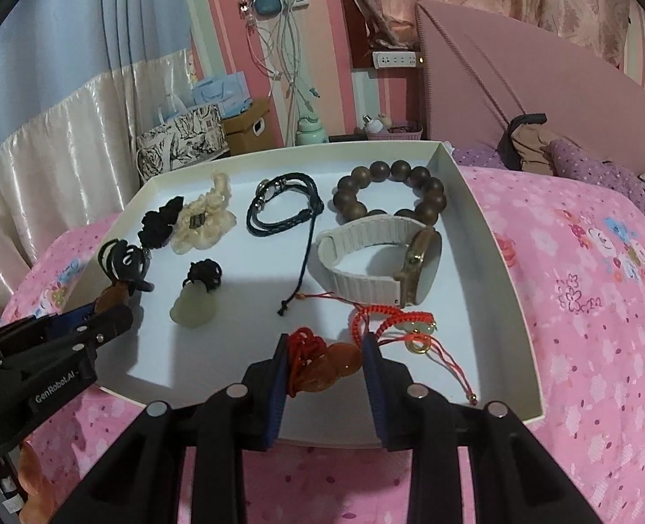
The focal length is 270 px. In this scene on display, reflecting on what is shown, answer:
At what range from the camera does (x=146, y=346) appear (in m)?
0.160

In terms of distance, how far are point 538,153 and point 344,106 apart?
0.691 metres

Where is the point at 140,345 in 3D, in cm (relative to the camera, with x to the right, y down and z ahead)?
(-13.4, 6.0, 16.1)

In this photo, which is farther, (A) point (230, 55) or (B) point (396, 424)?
(A) point (230, 55)

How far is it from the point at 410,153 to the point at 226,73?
2.948 feet

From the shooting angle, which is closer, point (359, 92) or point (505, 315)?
point (505, 315)

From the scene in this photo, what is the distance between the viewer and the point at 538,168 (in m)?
0.596

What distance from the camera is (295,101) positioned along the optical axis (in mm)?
848

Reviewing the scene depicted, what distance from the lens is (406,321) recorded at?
0.131m

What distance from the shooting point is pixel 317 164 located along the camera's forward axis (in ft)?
0.825

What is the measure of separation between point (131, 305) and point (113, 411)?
9.2 centimetres

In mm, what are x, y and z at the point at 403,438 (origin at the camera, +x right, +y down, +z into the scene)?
(22, 48, 61)

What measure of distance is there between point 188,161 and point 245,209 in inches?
18.73

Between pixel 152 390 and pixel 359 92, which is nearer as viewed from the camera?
pixel 152 390

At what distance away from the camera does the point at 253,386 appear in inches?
3.12

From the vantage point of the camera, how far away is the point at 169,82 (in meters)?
0.721

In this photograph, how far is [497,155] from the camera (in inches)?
28.32

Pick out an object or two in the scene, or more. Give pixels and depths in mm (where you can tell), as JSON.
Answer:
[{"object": "pink padded headboard", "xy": [524, 80]}, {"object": "white power strip", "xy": [395, 59], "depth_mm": 682}, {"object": "pink floral bedspread", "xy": [590, 296]}, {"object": "cardboard box", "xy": [248, 124], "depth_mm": 711}, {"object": "pale green bottle", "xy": [311, 131], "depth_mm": 859}]
